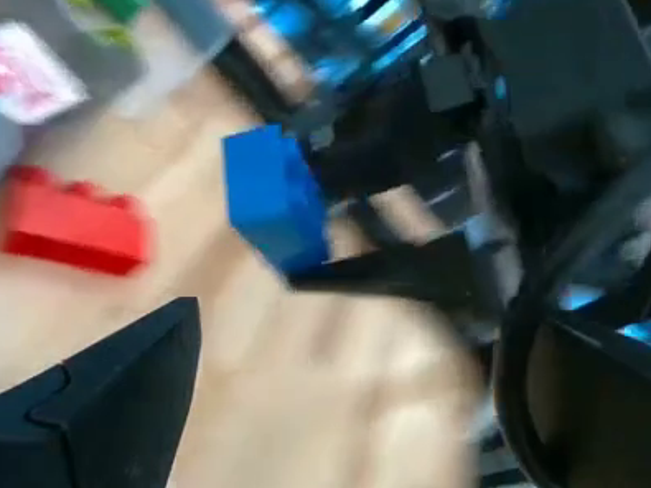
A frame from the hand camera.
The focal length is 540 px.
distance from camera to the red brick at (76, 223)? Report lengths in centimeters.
Approximately 34.7 cm.
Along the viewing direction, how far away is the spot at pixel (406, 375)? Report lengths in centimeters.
Approximately 62.8 cm.
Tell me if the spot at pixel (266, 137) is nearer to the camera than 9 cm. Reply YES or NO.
NO.
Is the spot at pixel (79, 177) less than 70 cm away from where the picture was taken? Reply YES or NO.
YES.
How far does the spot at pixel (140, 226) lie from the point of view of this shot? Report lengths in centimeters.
Approximately 38.6 cm.
